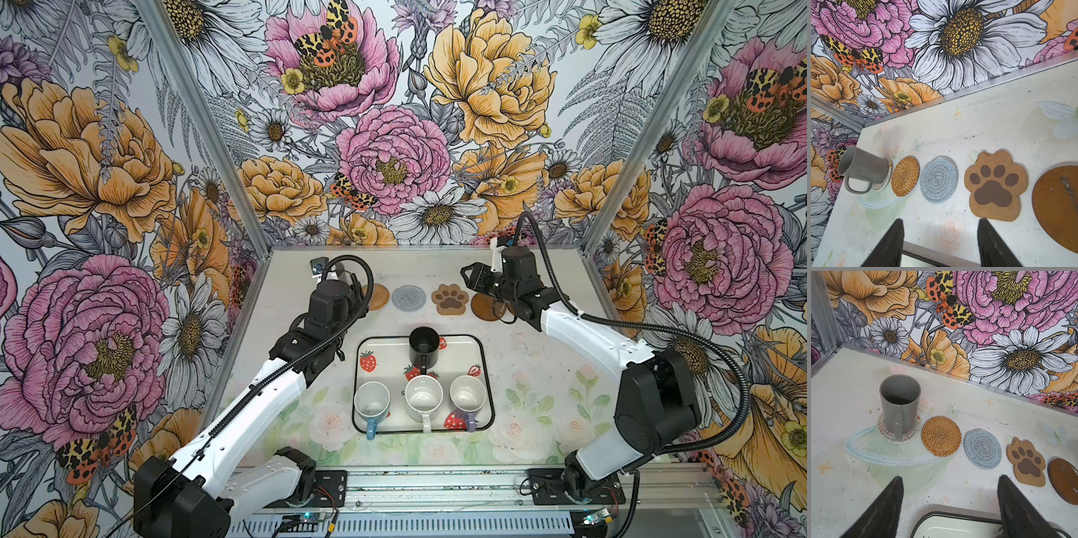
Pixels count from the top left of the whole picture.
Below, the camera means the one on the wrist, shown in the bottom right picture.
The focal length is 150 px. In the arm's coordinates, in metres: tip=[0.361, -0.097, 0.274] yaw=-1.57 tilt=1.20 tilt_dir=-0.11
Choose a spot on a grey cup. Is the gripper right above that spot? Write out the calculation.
Grey cup: pixel (898, 407)
Where the gripper would land: (913, 524)
Gap right in the image ≈ -0.062 m
Gap up in the image ≈ 0.155 m
Image right, in the arm's axes = (cos(yaw), sin(yaw)) = (cos(-1.57), sin(-1.57)) = (0.001, -1.000)
Image up, in the arm's axes = (-sin(yaw), cos(yaw)) = (1.000, 0.001)
Move = gap right × image right + gap up × image up = -0.062 × (0.001, -1.000) + 0.155 × (1.000, 0.001) = (0.155, 0.062) m
Goal = tip + move = (0.361, -0.097) + (0.155, 0.062) = (0.516, -0.035) m
Length of the move = √(0.155² + 0.062²) = 0.167 m
Lined up (within 0.02 m)? 0.167 ≥ 0.02, so no
